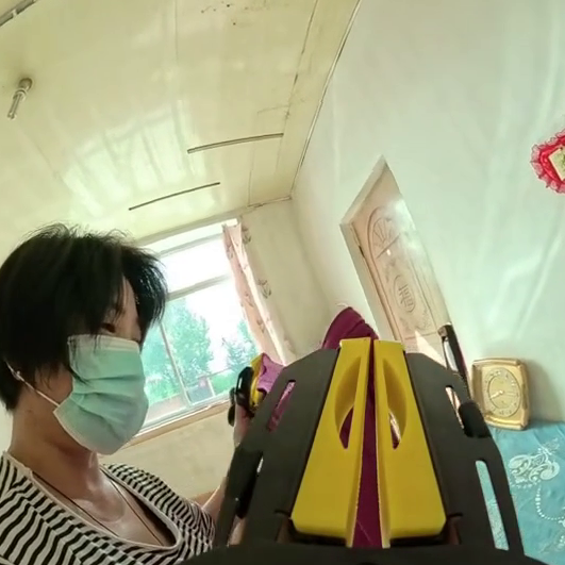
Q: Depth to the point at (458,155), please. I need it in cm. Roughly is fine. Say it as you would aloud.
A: One hundred forty-one centimetres.
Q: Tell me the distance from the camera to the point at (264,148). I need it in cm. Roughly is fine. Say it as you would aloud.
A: Three hundred fifty centimetres.
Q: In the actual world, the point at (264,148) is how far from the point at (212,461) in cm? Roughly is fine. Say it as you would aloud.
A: Four hundred five centimetres.
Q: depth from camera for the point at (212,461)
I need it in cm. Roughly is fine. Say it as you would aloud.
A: Three hundred sixty-seven centimetres.
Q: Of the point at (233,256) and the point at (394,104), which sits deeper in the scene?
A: The point at (233,256).
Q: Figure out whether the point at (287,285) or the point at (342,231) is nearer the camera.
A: The point at (342,231).
